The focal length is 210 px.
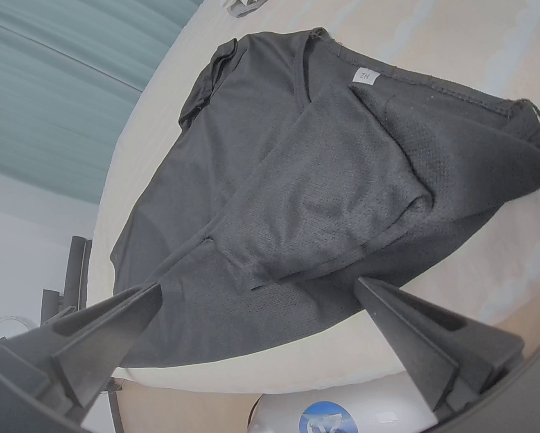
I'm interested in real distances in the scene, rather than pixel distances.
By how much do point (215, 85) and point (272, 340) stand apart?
1.058 ft

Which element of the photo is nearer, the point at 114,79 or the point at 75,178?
the point at 114,79

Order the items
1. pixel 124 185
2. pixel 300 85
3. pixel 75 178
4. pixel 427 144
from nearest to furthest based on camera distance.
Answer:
pixel 427 144 → pixel 300 85 → pixel 124 185 → pixel 75 178

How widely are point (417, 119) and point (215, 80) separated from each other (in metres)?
0.282

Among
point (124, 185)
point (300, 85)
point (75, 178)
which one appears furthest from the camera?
point (75, 178)

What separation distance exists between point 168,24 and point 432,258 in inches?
70.55

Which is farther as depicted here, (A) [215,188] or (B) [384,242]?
(A) [215,188]

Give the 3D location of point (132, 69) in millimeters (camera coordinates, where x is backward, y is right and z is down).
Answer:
(-1159, -1041, -1078)

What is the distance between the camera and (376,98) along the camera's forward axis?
0.115 meters

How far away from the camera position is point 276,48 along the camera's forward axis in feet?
0.610

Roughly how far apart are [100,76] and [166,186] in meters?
1.679

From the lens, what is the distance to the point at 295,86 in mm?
167

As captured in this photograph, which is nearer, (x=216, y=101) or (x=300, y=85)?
(x=300, y=85)

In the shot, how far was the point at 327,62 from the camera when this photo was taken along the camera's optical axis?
0.150 m

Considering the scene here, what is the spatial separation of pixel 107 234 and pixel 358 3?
2.787ft

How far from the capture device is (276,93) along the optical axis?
18.5cm

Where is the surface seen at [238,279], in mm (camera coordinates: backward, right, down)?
(-170, -25, 51)

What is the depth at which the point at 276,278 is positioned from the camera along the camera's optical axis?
0.477 ft

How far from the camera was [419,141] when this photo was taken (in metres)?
0.097

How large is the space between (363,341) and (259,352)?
0.079 m

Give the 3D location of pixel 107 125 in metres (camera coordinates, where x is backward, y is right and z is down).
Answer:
(-1.452, -1.449, -0.763)

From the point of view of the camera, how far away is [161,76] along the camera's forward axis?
2.331ft

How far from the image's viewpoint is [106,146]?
5.313 feet
